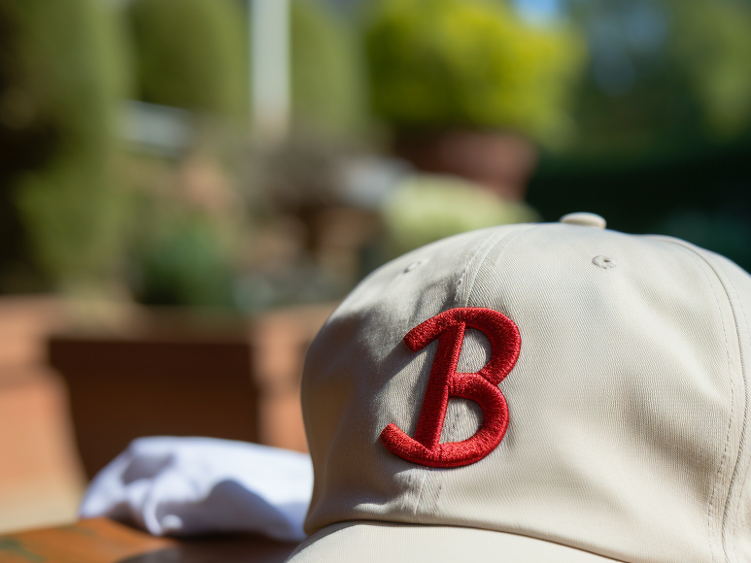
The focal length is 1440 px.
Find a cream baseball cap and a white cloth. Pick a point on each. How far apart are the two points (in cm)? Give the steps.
Cream baseball cap: pixel (551, 487), depth: about 48.3 cm
White cloth: pixel (203, 488), depth: about 65.2 cm
Gap in the image plane: about 15.2 cm
Depth gap = 65.2 - 48.3 = 16.9 cm
Distance = sqrt(gap in the image plane^2 + depth gap^2) = sqrt(15.2^2 + 16.9^2) = 22.7 cm
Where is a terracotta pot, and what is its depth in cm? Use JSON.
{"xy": [187, 380], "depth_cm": 141.7}
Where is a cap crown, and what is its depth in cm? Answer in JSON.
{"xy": [593, 407], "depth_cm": 49.0}
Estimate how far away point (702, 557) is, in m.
0.482
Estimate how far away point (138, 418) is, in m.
1.458
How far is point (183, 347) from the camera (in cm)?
139.9
